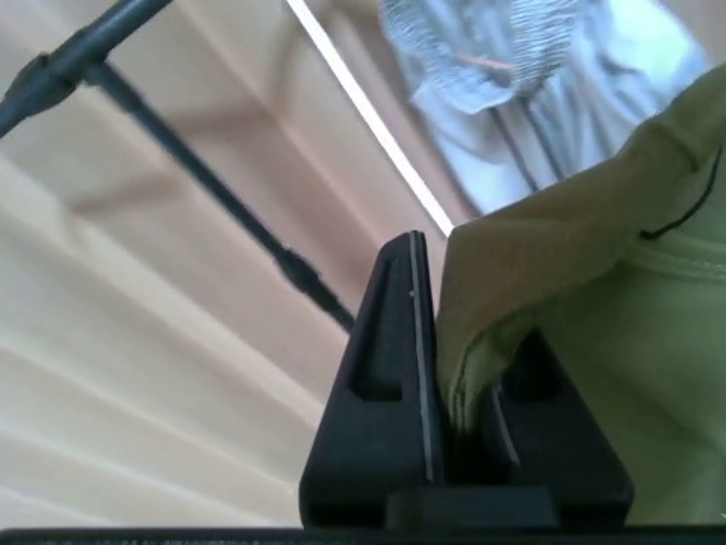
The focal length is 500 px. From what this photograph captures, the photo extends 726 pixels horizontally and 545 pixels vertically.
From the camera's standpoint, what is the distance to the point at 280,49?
594mm

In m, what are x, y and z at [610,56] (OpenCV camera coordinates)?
(0.153, -0.133, 0.291)

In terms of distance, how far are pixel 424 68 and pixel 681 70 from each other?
0.27 meters

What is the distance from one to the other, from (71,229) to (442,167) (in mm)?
504

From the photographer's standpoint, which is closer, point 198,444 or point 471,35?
point 471,35

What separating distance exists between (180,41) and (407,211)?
14.78 inches

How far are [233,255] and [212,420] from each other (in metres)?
0.41

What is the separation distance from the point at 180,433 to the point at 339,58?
0.80m

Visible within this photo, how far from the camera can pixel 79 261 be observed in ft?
2.44

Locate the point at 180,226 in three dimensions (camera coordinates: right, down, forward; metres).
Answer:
(-0.261, -0.067, 0.729)

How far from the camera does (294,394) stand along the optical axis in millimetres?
996

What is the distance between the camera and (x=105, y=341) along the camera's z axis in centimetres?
83.9

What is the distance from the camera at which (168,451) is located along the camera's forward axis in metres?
1.05

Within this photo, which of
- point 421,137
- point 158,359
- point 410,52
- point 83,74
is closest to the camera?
point 83,74

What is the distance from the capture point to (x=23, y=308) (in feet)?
2.49

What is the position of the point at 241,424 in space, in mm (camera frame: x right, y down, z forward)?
(-253, 318, 1050)

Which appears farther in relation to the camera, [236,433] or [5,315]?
[236,433]

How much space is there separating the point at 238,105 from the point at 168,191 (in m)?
0.16

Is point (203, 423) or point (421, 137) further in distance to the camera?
point (203, 423)

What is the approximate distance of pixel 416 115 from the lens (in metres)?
0.64

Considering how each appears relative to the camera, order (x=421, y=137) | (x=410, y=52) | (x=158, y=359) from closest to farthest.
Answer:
(x=410, y=52), (x=421, y=137), (x=158, y=359)

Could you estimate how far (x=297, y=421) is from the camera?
1091 millimetres

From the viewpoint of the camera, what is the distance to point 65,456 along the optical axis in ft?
3.25
